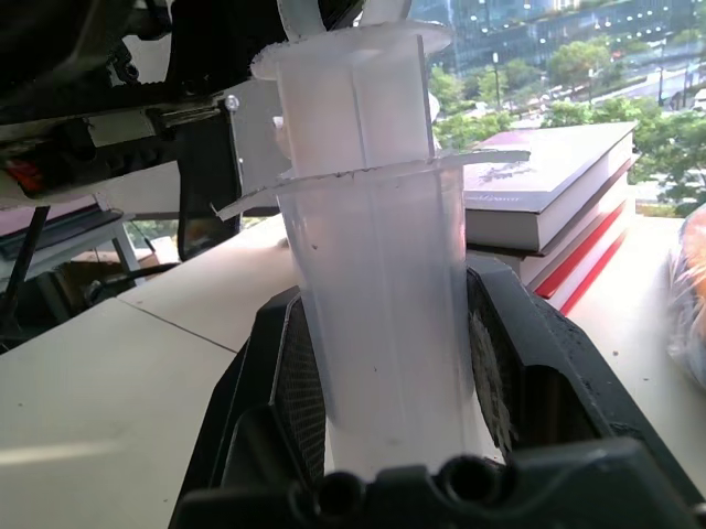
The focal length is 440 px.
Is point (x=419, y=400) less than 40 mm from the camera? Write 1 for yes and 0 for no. 0
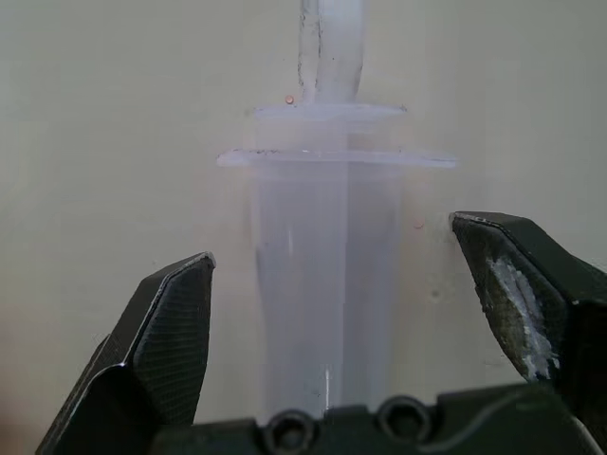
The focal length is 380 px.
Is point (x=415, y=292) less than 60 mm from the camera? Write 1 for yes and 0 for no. 0
